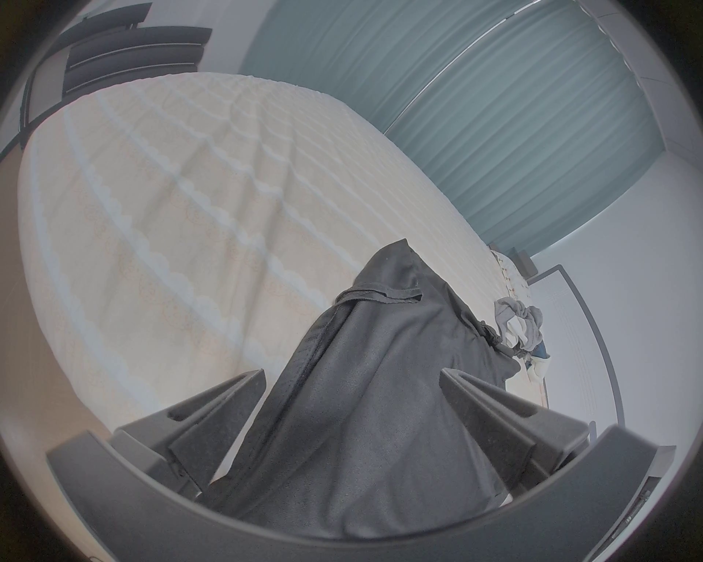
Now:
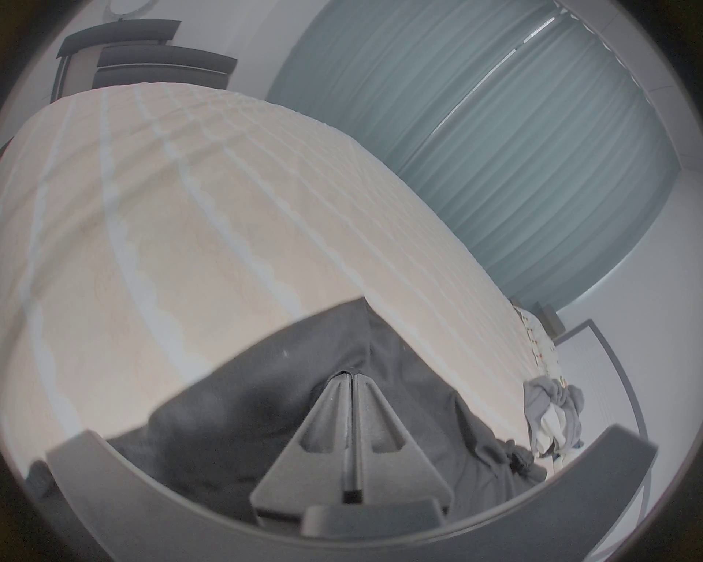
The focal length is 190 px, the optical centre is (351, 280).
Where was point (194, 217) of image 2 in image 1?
[323, 202]
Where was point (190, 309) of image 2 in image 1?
[349, 246]
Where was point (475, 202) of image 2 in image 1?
[458, 158]
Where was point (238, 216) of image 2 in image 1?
[339, 199]
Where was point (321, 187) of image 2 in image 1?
[357, 170]
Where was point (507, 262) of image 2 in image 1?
[486, 212]
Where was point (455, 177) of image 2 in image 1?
[439, 135]
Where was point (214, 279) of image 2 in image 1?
[350, 233]
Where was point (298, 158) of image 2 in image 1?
[334, 145]
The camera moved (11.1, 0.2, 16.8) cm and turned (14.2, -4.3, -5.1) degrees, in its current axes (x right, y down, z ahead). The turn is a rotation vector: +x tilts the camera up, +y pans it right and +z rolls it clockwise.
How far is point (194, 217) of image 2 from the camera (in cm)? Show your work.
Match in image 1: (323, 202)
Lens distortion: too large to triangulate
Depth by eye ≈ 11.9 cm
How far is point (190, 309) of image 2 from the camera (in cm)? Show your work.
Match in image 1: (349, 246)
Lens distortion: too large to triangulate
Depth by eye ≈ 8.8 cm
